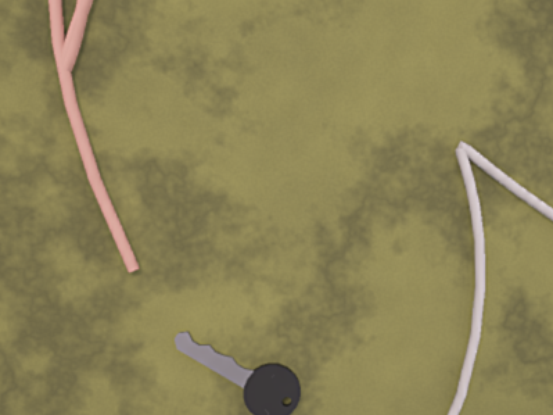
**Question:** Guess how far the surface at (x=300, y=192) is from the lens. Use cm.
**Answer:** The camera is 21.4 cm from the surface at (x=300, y=192).

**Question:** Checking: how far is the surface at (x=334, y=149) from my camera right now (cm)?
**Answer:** Estimated at 21.5 cm.

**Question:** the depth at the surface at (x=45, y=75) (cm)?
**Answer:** It's 21.7 cm away.

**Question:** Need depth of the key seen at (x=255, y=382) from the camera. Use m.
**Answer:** That's 0.209 m.

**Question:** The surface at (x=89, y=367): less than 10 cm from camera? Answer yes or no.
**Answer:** No.

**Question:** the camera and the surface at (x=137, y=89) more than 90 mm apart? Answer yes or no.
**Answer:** Yes.

